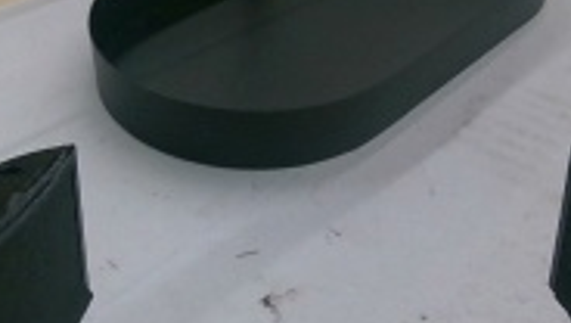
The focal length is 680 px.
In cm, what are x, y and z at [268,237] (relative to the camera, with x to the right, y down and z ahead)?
(-0.7, 2.8, 24.9)

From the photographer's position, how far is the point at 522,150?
293 millimetres

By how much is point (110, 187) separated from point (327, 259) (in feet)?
0.299

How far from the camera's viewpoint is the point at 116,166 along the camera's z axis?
0.275 metres

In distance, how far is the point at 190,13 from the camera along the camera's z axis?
36.8cm

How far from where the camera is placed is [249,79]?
32.4 cm

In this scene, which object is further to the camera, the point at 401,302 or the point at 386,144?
the point at 386,144

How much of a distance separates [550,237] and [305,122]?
4.01 inches

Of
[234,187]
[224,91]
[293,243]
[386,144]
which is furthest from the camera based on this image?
[224,91]

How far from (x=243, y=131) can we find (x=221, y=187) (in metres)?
0.024

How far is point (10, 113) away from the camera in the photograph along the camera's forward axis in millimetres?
300

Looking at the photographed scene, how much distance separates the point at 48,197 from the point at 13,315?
0.057 feet

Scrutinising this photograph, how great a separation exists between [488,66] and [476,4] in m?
0.064

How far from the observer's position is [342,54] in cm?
34.5

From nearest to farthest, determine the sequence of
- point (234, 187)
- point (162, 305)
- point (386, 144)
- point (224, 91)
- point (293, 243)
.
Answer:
point (162, 305)
point (293, 243)
point (234, 187)
point (386, 144)
point (224, 91)

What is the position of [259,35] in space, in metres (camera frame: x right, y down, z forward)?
(-0.014, -0.066, 0.356)

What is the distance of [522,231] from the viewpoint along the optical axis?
25.7 centimetres

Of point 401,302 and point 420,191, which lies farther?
point 420,191

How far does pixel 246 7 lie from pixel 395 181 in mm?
152

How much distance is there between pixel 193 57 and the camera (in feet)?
1.103

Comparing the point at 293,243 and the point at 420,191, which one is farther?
the point at 420,191

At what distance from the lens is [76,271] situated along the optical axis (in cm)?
9.8

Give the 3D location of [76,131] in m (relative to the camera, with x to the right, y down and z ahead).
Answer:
(-0.092, -0.013, 0.291)
